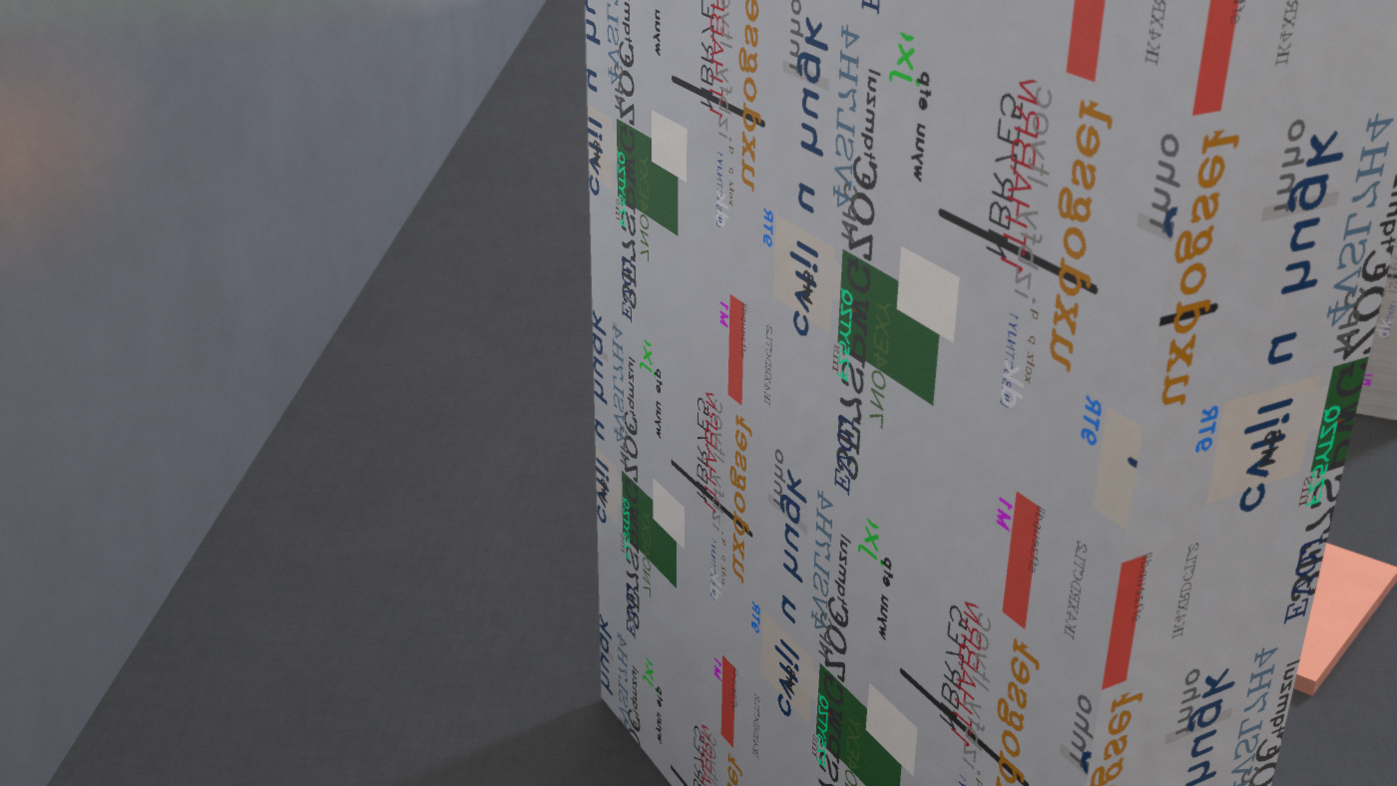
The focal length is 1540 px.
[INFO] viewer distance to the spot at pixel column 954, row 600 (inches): 11.9
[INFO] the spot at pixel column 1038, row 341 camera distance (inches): 10.4
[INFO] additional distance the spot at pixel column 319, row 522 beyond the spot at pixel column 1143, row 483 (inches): 13.3
